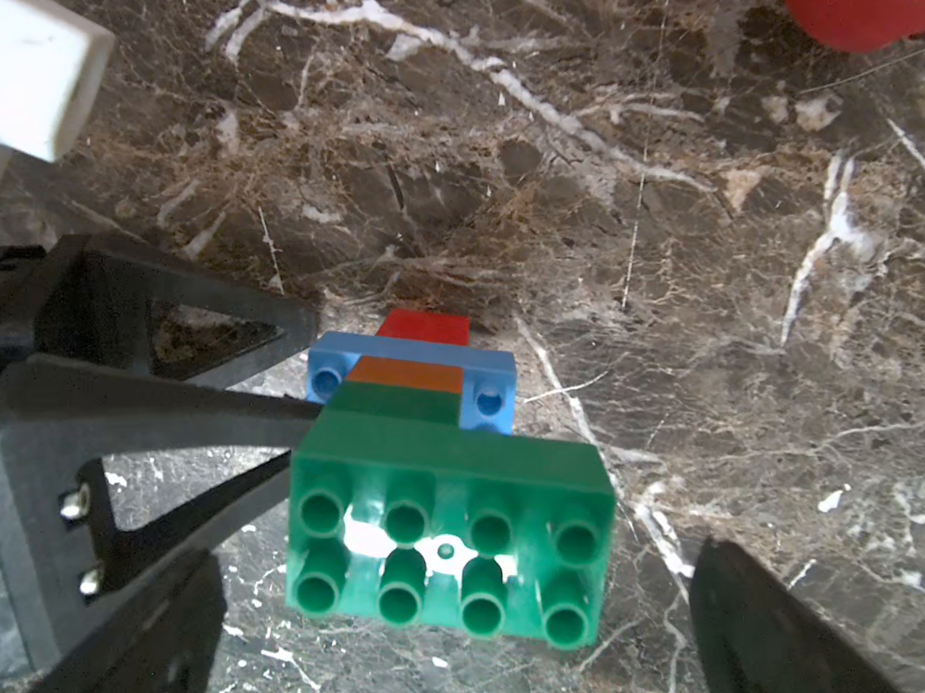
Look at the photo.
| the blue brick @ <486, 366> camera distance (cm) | 16.7 |
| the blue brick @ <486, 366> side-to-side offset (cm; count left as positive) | -0.7 |
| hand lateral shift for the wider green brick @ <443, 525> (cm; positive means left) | 0.4 |
